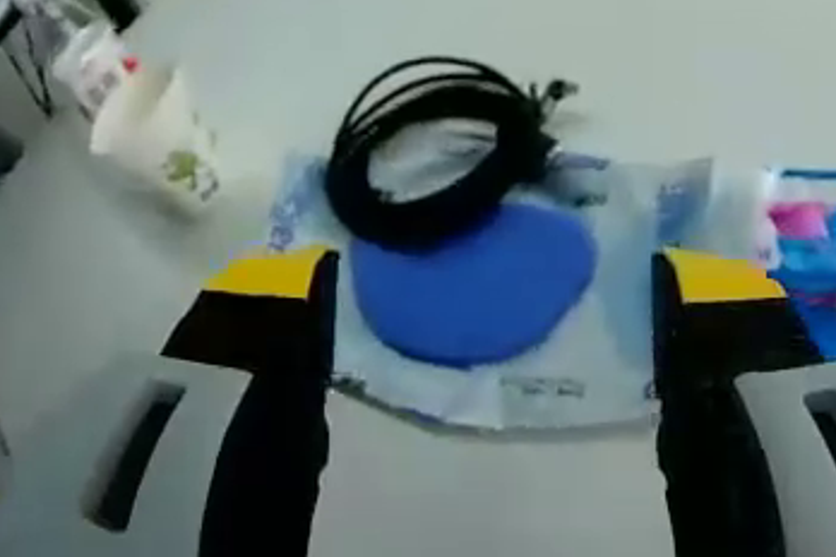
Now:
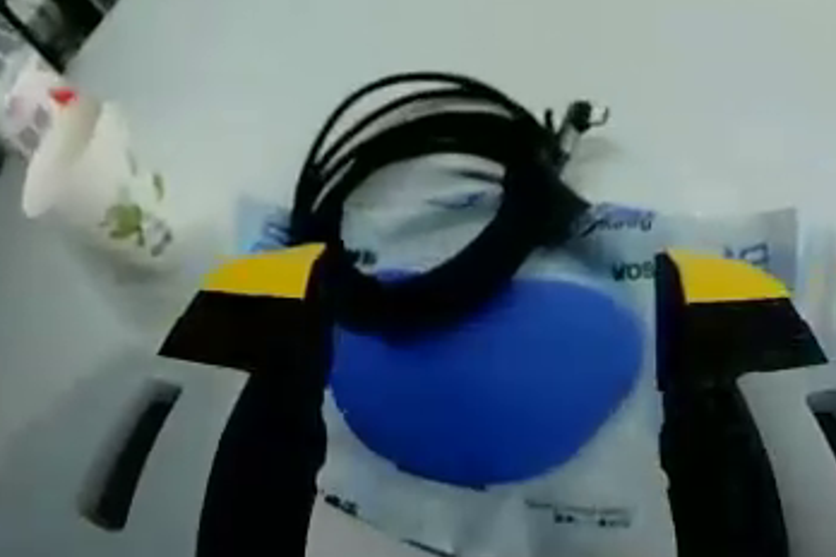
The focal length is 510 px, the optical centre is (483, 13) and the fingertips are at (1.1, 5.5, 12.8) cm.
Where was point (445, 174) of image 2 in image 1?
[453, 135]
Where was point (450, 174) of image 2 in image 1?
[457, 135]
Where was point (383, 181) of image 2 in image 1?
[403, 140]
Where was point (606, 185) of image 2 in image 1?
[579, 141]
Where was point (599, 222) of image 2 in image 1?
[566, 164]
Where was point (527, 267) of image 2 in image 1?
[508, 196]
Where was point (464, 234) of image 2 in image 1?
[460, 171]
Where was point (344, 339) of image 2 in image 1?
[364, 253]
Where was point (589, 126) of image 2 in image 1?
[563, 96]
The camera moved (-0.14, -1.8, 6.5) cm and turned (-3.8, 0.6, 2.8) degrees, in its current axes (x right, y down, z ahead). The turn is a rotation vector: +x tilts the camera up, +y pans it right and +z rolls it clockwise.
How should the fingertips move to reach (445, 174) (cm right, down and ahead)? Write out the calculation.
In image 1: (453, 135)
Lens distortion: small
Corrected for the turn = (453, 135) rotated by (3.8, -0.6, -2.8) degrees = (453, 101)
Parallax in y = 101 − 174 = -73 px
Pixels from centre = 101 − 13 = 88 px
Depth = (focal length × move down − pixels from centre × move ahead) / parallax = (510 × (-1.8) − 88 × 6.5) / (-73) = (-918 − 572) / (-73) = -1490 / (-73) = 20.4 cm
Right of the camera ≈ -1.6 cm
Down from the camera ≈ 6.7 cm
From the fingertips = (right, down, depth) − fingertips = (-1.6, 6.7, 20.4) − (1.1, 5.5, 12.8) = (-2.7, 1.2, 7.6) cm
Between the fingers? no
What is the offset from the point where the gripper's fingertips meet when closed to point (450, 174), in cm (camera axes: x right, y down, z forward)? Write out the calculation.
In image 1: (457, 135)
Lens distortion: small
Corrected for the turn = (457, 135) rotated by (3.8, -0.6, -2.8) degrees = (457, 101)
Parallax in y = 101 − 174 = -73 px
Pixels from centre = 101 − 13 = 88 px
Depth = (focal length × move down − pixels from centre × move ahead) / parallax = (510 × (-1.8) − 88 × 6.5) / (-73) = (-918 − 572) / (-73) = -1490 / (-73) = 20.4 cm
Right of the camera ≈ -1.4 cm
Down from the camera ≈ 6.7 cm
From the fingertips = (right, down, depth) − fingertips = (-1.4, 6.7, 20.4) − (1.1, 5.5, 12.8) = (-2.5, 1.2, 7.6) cm
Between the fingers? no
